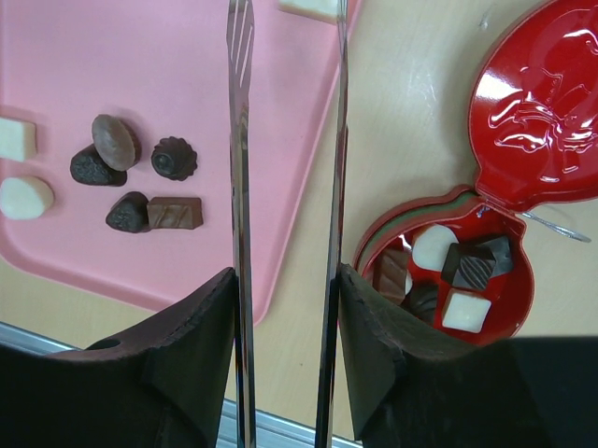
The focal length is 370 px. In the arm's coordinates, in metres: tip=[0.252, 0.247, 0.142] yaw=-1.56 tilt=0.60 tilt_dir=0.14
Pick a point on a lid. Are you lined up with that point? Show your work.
Lid: at (534, 102)
Spot straight below the gripper: (307, 209)
Offset right in the picture ≈ 0.128 m
Offset up in the picture ≈ 0.069 m
Picture right, in the arm's axes = (cos(yaw), sin(yaw)) = (cos(-1.56), sin(-1.56)) = (0.011, -1.000)
Picture up, in the arm's axes = (-sin(yaw), cos(yaw)) = (1.000, 0.011)
Move = offset right · picture right + offset up · picture up = 0.128 · (0.011, -1.000) + 0.069 · (1.000, 0.011) = (0.070, -0.127) m
Goal = tip + move = (0.252, 0.247) + (0.070, -0.127) = (0.322, 0.120) m
Distance to move = √(0.070² + (-0.127)²) = 0.145 m
Lined up (within 0.02 m)? 0.145 ≥ 0.02, so no
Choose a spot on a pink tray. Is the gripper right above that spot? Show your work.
Pink tray: at (142, 61)
Spot straight below the gripper: (307, 209)
Offset right in the picture ≈ -0.103 m
Offset up in the picture ≈ 0.097 m
Picture right, in the arm's axes = (cos(yaw), sin(yaw)) = (cos(-1.56), sin(-1.56)) = (0.011, -1.000)
Picture up, in the arm's axes = (-sin(yaw), cos(yaw)) = (1.000, 0.011)
Move = offset right · picture right + offset up · picture up = -0.103 · (0.011, -1.000) + 0.097 · (1.000, 0.011) = (0.096, 0.104) m
Goal = tip + move = (0.252, 0.247) + (0.096, 0.104) = (0.348, 0.351) m
Distance to move = √(0.096² + 0.104²) = 0.142 m
Lined up (within 0.02 m)? 0.142 ≥ 0.02, so no
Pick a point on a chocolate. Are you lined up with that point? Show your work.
Chocolate: at (166, 212)
Spot straight below the gripper: (307, 209)
Offset right in the picture ≈ -0.094 m
Offset up in the picture ≈ 0.001 m
Picture right, in the arm's axes = (cos(yaw), sin(yaw)) = (cos(-1.56), sin(-1.56)) = (0.011, -1.000)
Picture up, in the arm's axes = (-sin(yaw), cos(yaw)) = (1.000, 0.011)
Move = offset right · picture right + offset up · picture up = -0.094 · (0.011, -1.000) + 0.001 · (1.000, 0.011) = (0.000, 0.094) m
Goal = tip + move = (0.252, 0.247) + (0.000, 0.094) = (0.252, 0.341) m
Distance to move = √(0.000² + 0.094²) = 0.094 m
Lined up (within 0.02 m)? 0.094 ≥ 0.02, so no
